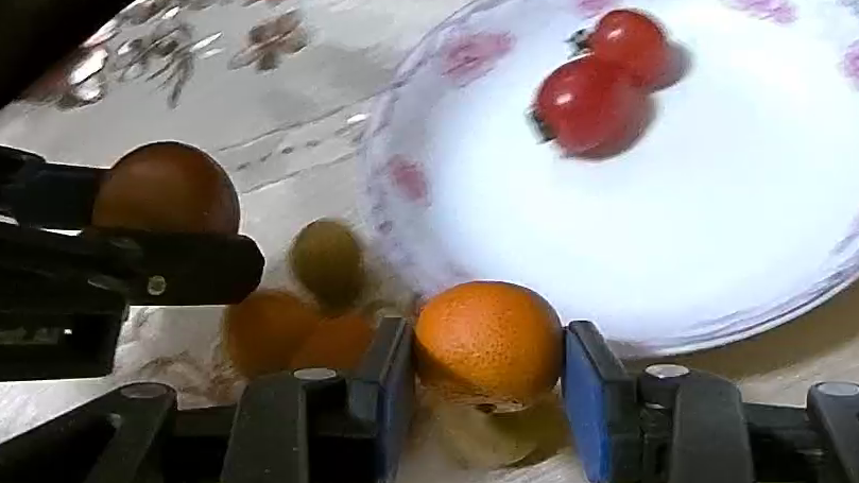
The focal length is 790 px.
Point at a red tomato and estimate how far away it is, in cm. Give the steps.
Location: (591, 106)
Edges: (551, 140), (624, 74)
Span in the image = √((624 - 551)² + (140 - 74)²) = 98 px
True span ≈ 3.4 cm
Distance from the camera = focal length · true span / span in the image = 790 · 3.4 / 98 = 27.4 cm
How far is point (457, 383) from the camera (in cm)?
13.3
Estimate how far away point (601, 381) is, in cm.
10.5
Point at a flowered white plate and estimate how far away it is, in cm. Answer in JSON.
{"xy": [780, 169], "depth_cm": 24.0}
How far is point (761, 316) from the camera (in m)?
0.178
